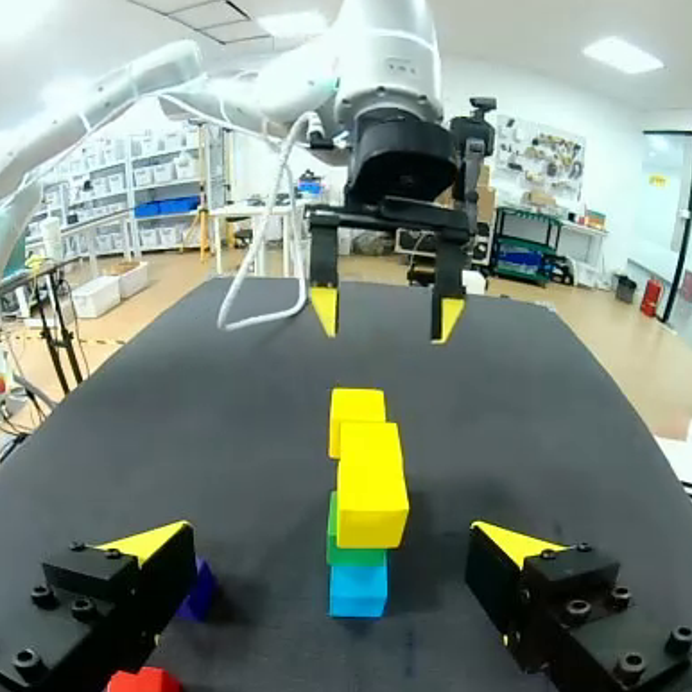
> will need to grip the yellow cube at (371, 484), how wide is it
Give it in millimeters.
30 millimeters
